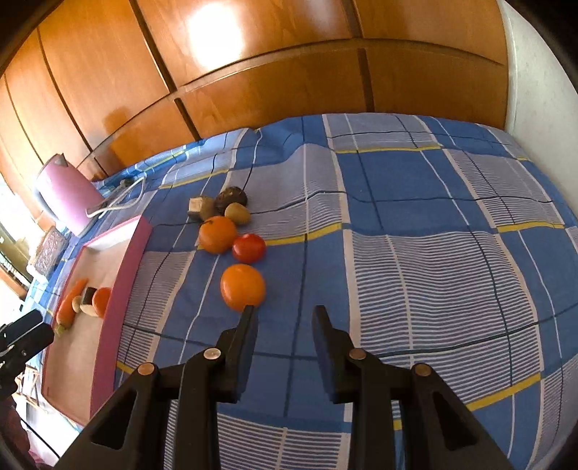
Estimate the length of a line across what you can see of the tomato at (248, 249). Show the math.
Real span ≈ 3.2 cm
Opposite edges: (232, 249), (266, 249)
Span in the image = 266 − 232 = 34 px
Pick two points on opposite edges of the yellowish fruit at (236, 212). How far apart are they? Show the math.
Real span ≈ 3.1 cm
Opposite edges: (227, 206), (249, 222)
Span in the image = √((249 − 227)² + (222 − 206)²) = 27 px
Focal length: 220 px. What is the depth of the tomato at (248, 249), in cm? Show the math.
Distance from the camera = focal length × real span ÷ span in the image = 220 × 3.2 ÷ 34 = 20.7 cm
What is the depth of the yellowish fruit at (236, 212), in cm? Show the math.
Distance from the camera = focal length × real span ÷ span in the image = 220 × 3.1 ÷ 27 = 25.3 cm
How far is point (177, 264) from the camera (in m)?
0.24
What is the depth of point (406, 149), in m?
0.26
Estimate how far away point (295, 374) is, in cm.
13.2
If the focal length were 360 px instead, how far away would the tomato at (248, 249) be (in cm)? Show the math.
Distance from the camera = focal length × real span ÷ span in the image = 360 × 3.2 ÷ 34 = 33.9 cm
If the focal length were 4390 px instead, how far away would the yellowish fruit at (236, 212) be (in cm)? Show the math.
Distance from the camera = focal length × real span ÷ span in the image = 4390 × 3.1 ÷ 27 = 504.0 cm
